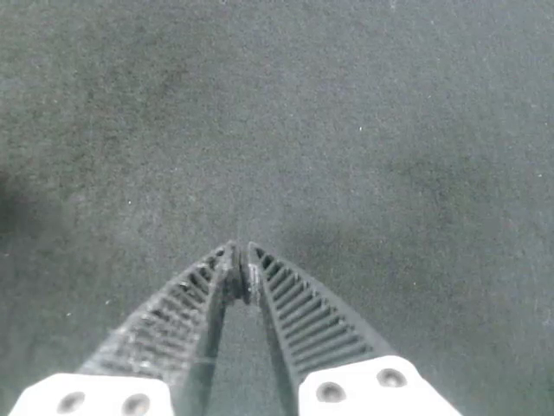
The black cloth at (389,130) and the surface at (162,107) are 11.5 cm apart.
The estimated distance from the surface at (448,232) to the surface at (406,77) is 8.7 cm.
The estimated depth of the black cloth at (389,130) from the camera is 20.3 cm.
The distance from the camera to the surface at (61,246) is 16.6 cm.
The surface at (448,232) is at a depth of 18.9 cm.
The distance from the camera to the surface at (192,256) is 17.1 cm.
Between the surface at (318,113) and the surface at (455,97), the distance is 7.7 cm.
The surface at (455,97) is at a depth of 21.4 cm.
